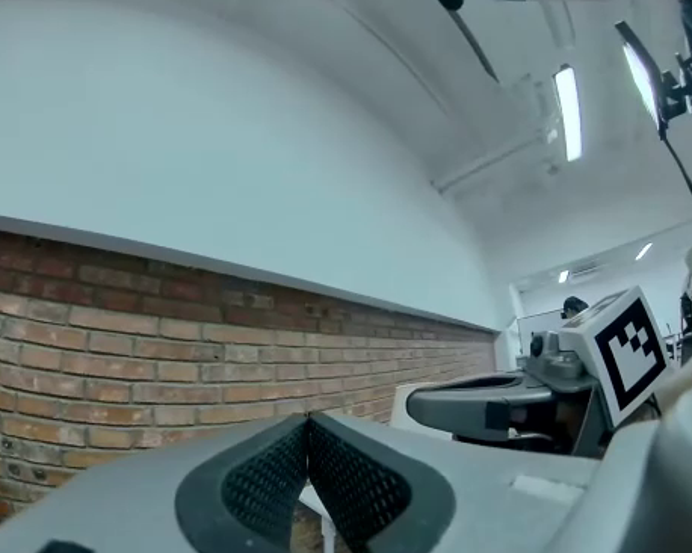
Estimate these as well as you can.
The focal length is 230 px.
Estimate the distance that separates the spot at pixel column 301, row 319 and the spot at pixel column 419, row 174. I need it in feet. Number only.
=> 6.2
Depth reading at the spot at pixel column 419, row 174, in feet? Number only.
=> 6.8
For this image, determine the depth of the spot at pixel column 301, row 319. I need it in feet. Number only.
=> 2.7
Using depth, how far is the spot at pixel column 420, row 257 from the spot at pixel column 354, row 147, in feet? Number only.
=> 2.6
